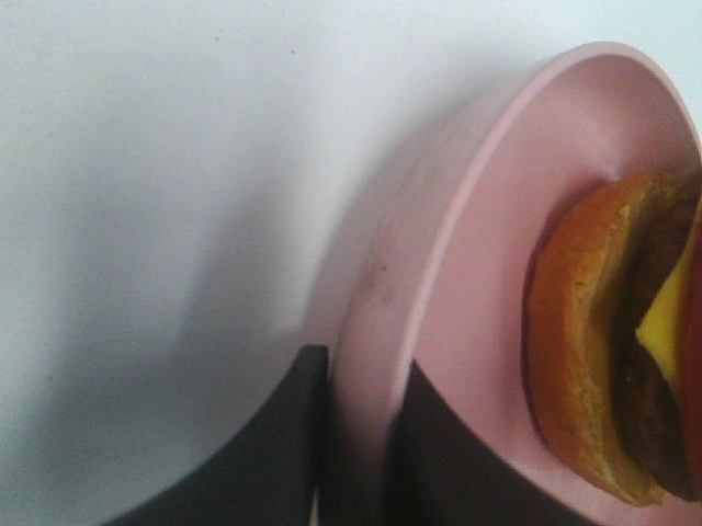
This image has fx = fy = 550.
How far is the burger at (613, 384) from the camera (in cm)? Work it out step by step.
Physical size ≈ 9.0 cm
Edges: (613, 183), (613, 494)
Apparent size = 494 - 183 = 311 px
Distance = focal length · physical size / apparent size = 550 · 9.0 / 311 = 15.9 cm
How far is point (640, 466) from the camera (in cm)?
15.4
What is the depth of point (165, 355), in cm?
11.4
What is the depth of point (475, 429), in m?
0.152
